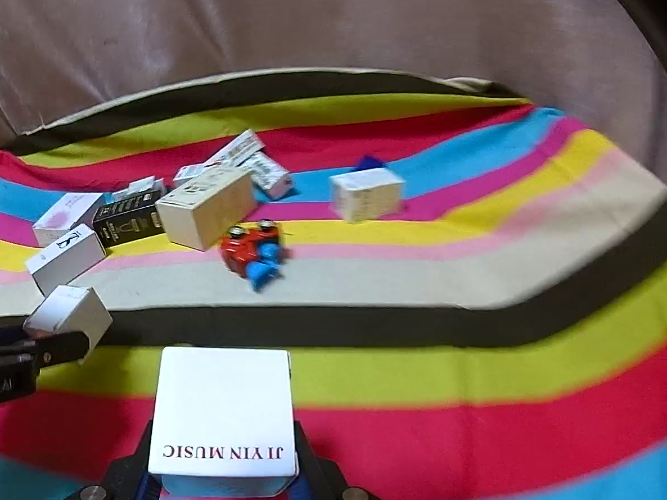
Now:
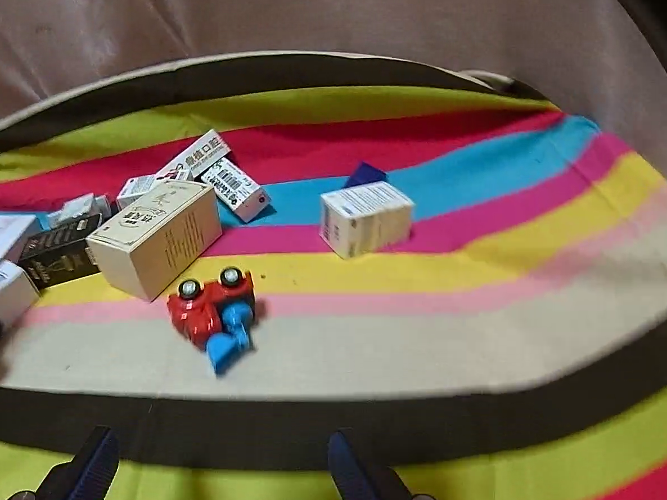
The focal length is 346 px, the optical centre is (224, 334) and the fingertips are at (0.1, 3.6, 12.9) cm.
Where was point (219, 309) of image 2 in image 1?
[257, 245]
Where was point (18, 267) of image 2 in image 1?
[90, 228]
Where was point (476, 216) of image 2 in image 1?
[455, 191]
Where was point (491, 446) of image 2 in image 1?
[464, 344]
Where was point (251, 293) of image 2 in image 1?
[281, 239]
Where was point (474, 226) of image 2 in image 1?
[453, 199]
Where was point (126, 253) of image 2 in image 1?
[189, 210]
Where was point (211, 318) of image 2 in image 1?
[252, 251]
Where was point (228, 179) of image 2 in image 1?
[261, 167]
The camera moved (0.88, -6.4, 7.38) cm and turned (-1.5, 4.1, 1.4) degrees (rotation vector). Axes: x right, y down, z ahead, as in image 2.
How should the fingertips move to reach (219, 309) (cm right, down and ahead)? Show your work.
Match in image 1: (257, 245)
Lens distortion: small
Without the rotation = (257, 245) rotated by (1.5, -4.1, -1.4) degrees = (230, 235)
Shift in y = 235 - 309 = -74 px
Pixels from centre = 235 - 334 = -99 px
Depth = (focal length * move down - pixels from centre * move ahead) / shift = (346 * (-6.4) - (-99) * 7.38) / (-74) = (-2214.4 - (-730.62)) / (-74) = -1483.78 / (-74) = 20.1 cm
Right of the camera = (x - centre x) * depth / focal length = (219 - 224) * 20.1 / 346 = -0.3 cm
Down from the camera = (y - centre y) * depth / focal length = (309 - 334) * 20.1 / 346 = -1.5 cm
From the fingertips = (right, down, depth) - fingertips = (-0.3, -1.5, 20.1) - (0.1, 3.6, 12.9) = (-0.4, -5.1, 7.2) cm
Would closing now pinch that exact spot? no
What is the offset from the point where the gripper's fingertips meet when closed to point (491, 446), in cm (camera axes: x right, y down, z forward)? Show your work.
Match in image 1: (464, 344)
Lens distortion: too large to triangulate
Estimated depth ≈ 13.7 cm
Right of the camera ≈ 14.4 cm
Down from the camera ≈ 6.0 cm
From the fingertips = (right, down, depth) - fingertips = (14.4, 6.0, 13.7) - (0.1, 3.6, 12.9) = (14.3, 2.4, 0.8) cm
Would closing now pinch that exact spot? no
